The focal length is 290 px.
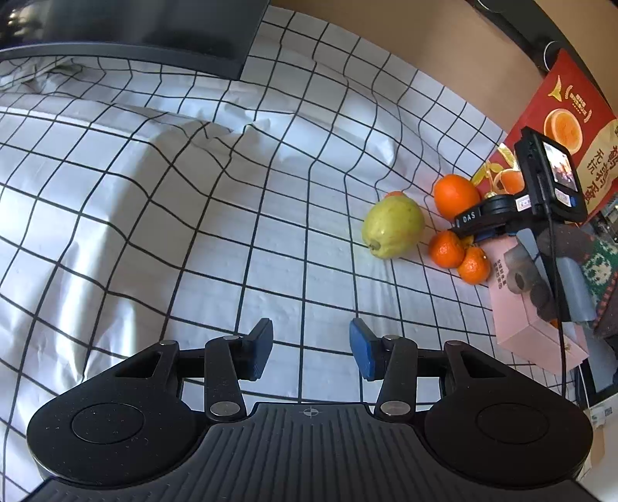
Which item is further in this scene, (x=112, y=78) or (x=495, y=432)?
(x=112, y=78)

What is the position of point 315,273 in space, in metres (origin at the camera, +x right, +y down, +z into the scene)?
(0.005, 0.015, 0.243)

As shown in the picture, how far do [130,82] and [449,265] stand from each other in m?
0.459

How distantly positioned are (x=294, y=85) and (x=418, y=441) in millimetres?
359

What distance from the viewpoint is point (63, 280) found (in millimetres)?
133

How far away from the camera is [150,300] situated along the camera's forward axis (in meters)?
0.167

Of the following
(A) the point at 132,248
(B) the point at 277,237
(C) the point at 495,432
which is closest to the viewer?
(C) the point at 495,432

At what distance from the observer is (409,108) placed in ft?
1.207

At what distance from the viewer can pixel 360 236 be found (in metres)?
0.295

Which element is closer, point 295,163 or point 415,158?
point 295,163

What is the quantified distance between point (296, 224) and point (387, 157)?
0.169m

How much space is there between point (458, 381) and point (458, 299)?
0.270 m

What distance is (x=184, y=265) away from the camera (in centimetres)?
19.7

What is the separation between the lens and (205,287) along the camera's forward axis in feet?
0.639

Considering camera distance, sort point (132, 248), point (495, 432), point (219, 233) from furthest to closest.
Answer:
point (219, 233), point (132, 248), point (495, 432)

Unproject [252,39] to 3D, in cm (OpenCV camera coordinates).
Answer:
(-4.9, -18.6, 19.6)

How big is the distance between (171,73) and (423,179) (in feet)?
1.225

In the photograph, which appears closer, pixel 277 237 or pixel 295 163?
pixel 277 237

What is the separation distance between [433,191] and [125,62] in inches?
18.51

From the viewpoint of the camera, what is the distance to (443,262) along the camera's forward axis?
308 millimetres

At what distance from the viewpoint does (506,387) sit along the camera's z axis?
5.8 centimetres

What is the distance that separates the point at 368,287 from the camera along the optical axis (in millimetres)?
256

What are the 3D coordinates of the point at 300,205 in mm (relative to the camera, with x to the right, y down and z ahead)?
(-9, -50, 288)
